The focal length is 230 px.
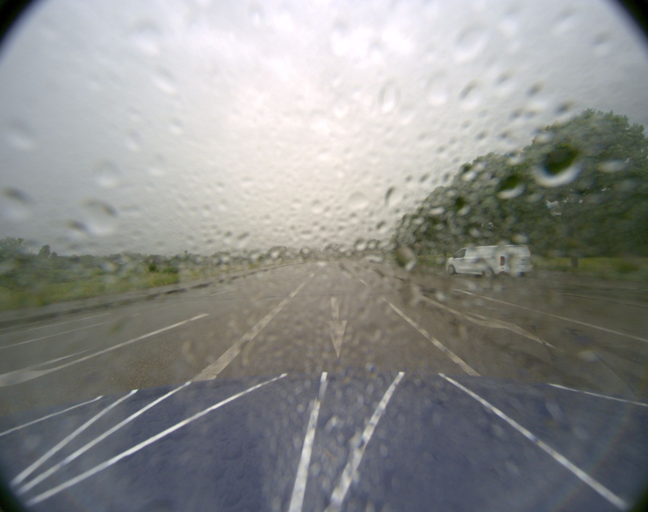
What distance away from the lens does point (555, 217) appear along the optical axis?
17.0 meters

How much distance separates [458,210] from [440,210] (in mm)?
2765

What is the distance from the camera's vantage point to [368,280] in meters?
14.4

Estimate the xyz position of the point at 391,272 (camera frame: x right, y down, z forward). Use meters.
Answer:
(5.85, 1.21, 20.25)

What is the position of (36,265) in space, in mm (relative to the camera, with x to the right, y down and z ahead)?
(-38246, 932, 30107)

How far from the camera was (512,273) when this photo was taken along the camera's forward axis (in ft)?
37.6

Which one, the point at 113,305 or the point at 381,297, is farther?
the point at 113,305

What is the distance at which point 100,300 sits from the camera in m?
10.2

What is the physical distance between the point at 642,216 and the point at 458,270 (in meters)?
45.4

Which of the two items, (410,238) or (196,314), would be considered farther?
(410,238)

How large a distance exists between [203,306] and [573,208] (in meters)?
24.4

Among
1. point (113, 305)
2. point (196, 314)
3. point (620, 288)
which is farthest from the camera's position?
point (620, 288)

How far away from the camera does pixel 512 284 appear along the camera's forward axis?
37.6 feet

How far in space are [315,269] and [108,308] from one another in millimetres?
19393

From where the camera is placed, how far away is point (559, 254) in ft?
155

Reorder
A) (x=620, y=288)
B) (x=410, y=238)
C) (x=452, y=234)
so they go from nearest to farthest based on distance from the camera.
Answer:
(x=620, y=288), (x=452, y=234), (x=410, y=238)

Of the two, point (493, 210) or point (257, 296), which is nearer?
point (257, 296)

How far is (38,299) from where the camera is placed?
9607mm

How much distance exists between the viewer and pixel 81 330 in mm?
6183

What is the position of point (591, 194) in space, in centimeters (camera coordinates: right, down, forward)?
(1671, -403, 1428)

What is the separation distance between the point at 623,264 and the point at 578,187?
19.8 m

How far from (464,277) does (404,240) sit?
40.6 m

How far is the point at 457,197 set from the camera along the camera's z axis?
79.9 ft
